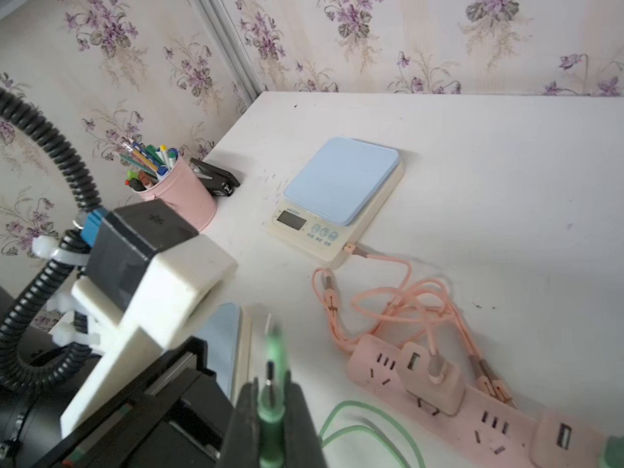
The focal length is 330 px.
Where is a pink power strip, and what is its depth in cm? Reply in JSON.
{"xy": [490, 430], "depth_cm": 24.3}
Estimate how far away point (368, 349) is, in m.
0.314
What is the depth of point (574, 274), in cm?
30.0
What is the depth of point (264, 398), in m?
0.079
